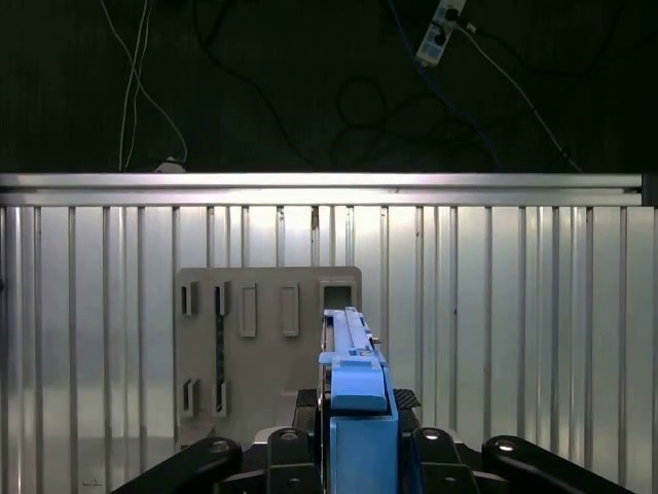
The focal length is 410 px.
Where in the image can you see a grey slotted tray?
Answer:
<257, 340>
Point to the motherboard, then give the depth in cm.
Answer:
No motherboard in this image
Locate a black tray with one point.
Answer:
Not found
